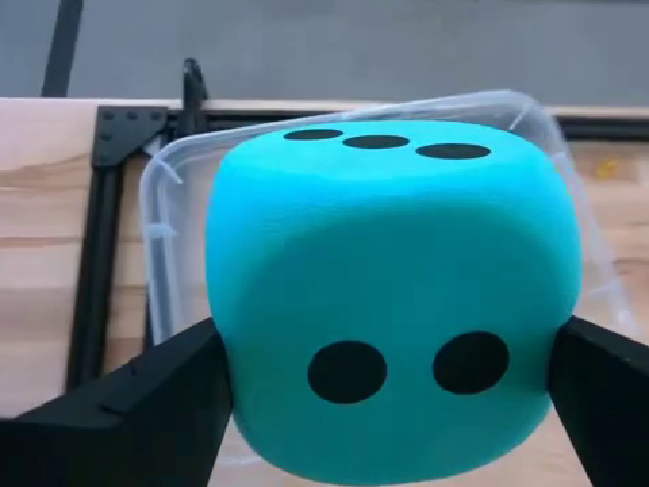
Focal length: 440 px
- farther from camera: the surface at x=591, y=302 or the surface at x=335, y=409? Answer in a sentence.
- When the surface at x=591, y=302 and the surface at x=335, y=409 are compared by camera distance, the farther is the surface at x=591, y=302.
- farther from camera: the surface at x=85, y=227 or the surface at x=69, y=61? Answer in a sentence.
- When the surface at x=85, y=227 and the surface at x=69, y=61 are compared by camera distance, the farther is the surface at x=69, y=61.
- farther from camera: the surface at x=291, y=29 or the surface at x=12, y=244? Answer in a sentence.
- When the surface at x=291, y=29 and the surface at x=12, y=244 are compared by camera distance, the farther is the surface at x=291, y=29.
